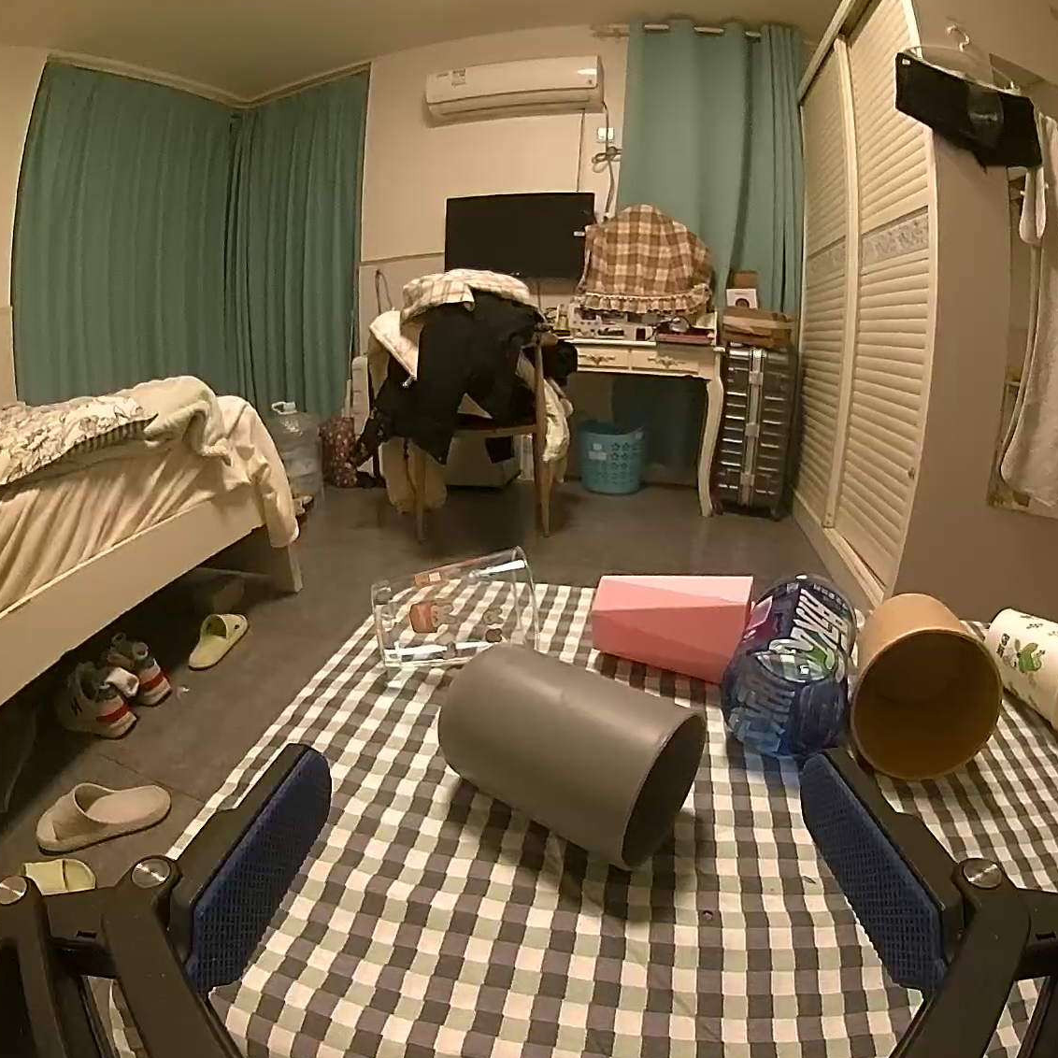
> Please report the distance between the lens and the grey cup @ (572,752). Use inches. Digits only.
8.1
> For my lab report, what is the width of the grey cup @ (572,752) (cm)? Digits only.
6.5
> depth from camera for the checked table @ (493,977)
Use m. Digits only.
0.168
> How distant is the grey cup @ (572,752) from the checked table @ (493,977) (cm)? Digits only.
8.9
